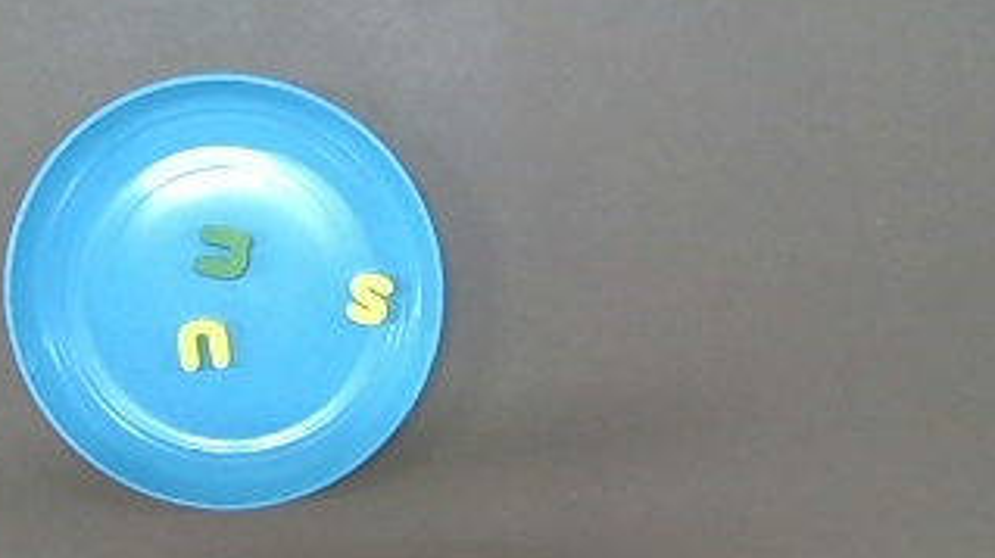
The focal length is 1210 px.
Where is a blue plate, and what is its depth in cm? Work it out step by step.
Location: (101, 328)
Opposite edges: (4, 293), (444, 293)
Size in pixels = 444 − 4 = 440 px
True size ≈ 19.9 cm
Distance from the camera = focal length × true size / size in pixels = 1210 × 19.9 / 440 = 54.7 cm
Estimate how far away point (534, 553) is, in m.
0.593
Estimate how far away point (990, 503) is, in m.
0.598
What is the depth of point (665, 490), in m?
0.591
